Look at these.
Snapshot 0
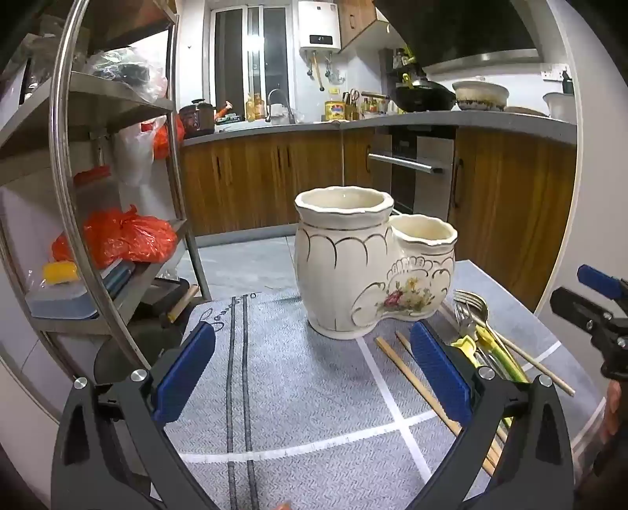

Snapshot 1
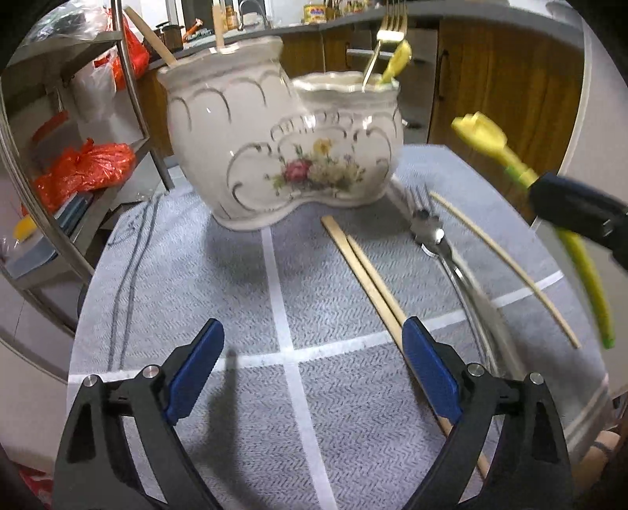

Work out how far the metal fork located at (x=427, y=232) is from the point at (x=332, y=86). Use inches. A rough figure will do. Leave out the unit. 5
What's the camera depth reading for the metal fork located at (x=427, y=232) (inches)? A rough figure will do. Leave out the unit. 6
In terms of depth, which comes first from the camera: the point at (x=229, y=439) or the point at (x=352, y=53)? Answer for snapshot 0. point at (x=229, y=439)
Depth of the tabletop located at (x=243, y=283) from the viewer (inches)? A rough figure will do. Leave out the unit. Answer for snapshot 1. 6
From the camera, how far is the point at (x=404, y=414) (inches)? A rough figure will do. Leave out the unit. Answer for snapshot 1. 4
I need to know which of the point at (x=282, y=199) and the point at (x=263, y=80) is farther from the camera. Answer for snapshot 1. point at (x=282, y=199)
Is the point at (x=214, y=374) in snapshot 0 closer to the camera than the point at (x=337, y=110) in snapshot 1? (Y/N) N
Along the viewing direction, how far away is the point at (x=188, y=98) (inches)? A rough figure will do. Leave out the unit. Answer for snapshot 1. 4
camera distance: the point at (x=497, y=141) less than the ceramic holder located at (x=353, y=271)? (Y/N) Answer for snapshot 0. N
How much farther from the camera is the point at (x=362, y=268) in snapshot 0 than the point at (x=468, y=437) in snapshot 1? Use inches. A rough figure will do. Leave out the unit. 6
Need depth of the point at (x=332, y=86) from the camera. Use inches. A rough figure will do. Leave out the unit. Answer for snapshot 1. 5
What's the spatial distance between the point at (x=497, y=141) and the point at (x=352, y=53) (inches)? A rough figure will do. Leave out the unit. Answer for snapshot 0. 72
